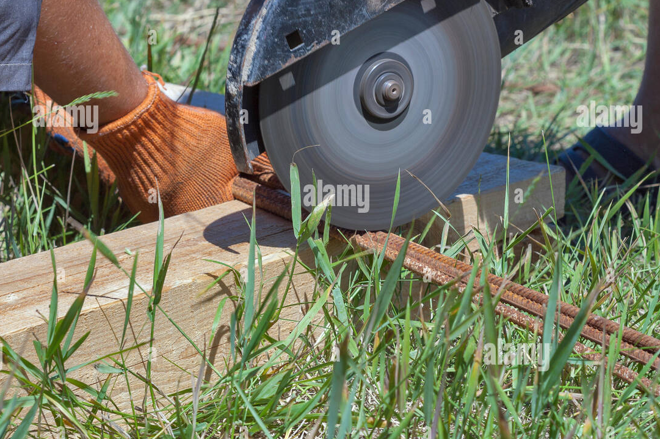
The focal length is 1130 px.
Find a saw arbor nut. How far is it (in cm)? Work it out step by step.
Location: (384, 86)
Edge pixels: (381, 121), (389, 53)
Apparent span = sqrt((389 - 381)**2 + (121 - 53)**2) = 68 px
Physical span ~ 5.4 cm
Depth = focal length * physical span / apparent span = 1130 * 5.4 / 68 = 89.7 cm
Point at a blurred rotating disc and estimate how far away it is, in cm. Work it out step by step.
Location: (391, 108)
Edge pixels: (288, 189), (490, 17)
Apparent span = sqrt((490 - 288)**2 + (189 - 17)**2) = 265 px
Physical span ~ 21.4 cm
Depth = focal length * physical span / apparent span = 1130 * 21.4 / 265 = 91.3 cm
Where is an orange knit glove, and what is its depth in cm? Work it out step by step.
Location: (158, 152)
Edge pixels: (36, 119), (281, 186)
Apparent span = sqrt((281 - 36)**2 + (186 - 119)**2) = 254 px
Physical span ~ 23.7 cm
Depth = focal length * physical span / apparent span = 1130 * 23.7 / 254 = 105.4 cm
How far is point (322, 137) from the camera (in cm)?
89.1
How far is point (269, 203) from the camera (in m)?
0.988
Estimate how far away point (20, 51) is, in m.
0.852
